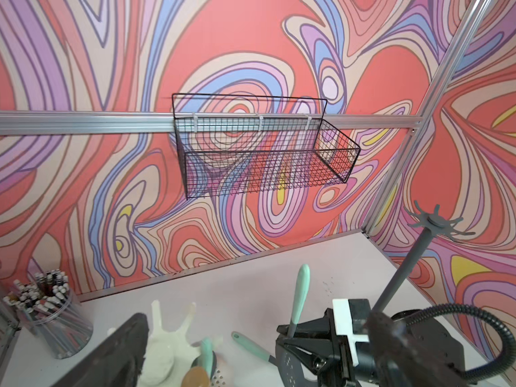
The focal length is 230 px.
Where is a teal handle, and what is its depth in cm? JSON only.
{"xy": [243, 341], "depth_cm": 57.0}
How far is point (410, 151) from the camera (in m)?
0.80
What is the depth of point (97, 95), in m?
0.42
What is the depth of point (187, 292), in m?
0.66
